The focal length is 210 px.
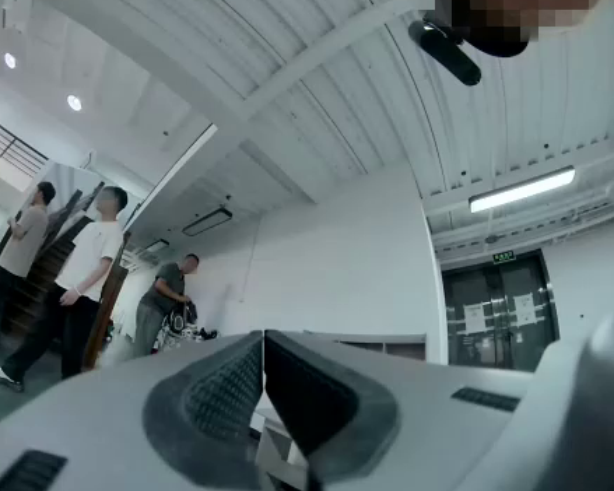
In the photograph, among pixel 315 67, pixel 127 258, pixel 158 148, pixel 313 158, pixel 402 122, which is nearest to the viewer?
pixel 315 67

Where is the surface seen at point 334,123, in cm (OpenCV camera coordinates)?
(27.4, -103.0, 166.6)

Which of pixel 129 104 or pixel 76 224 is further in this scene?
pixel 76 224

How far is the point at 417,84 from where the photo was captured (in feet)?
4.195

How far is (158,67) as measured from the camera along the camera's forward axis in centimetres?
92.9

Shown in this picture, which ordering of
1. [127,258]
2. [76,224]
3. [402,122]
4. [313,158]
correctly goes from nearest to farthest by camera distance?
[402,122]
[313,158]
[76,224]
[127,258]

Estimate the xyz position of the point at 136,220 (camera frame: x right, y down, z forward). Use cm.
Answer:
(-330.2, -44.3, 326.0)

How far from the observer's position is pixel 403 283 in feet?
4.879

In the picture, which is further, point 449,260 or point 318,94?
point 449,260

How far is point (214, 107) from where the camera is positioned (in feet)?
4.207

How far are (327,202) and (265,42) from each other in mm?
1602

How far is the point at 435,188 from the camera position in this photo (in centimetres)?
219.9

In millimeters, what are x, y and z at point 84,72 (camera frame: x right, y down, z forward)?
(-2756, -2255, 1221)

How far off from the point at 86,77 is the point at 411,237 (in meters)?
4.208

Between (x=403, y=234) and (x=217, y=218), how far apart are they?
216.3 cm

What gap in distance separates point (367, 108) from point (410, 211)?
0.897 metres

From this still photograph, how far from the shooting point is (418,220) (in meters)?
1.612

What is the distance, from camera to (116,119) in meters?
1.951

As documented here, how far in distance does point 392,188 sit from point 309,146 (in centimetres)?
85.5

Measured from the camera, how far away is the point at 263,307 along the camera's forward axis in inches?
85.27

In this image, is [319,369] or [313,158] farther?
[313,158]

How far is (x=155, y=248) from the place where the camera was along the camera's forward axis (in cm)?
419.7

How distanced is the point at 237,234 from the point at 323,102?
7.594 ft
